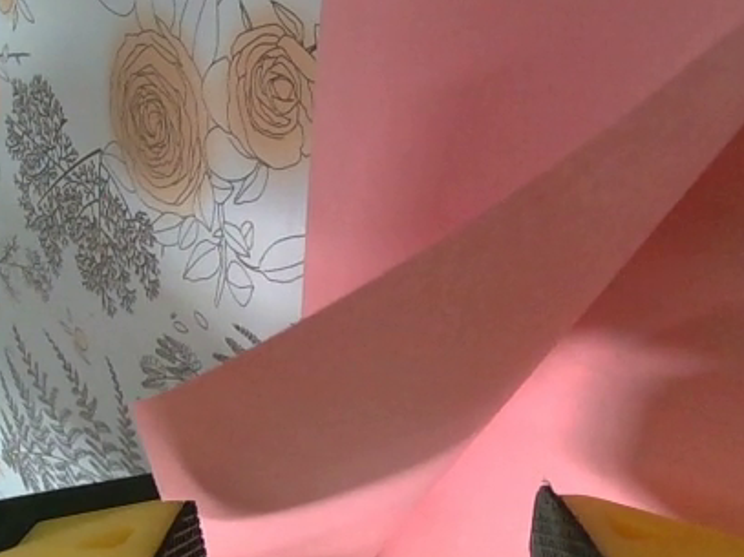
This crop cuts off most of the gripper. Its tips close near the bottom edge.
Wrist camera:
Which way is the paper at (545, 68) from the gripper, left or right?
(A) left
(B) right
(B)
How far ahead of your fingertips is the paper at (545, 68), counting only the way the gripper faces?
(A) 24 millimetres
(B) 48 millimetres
(A)
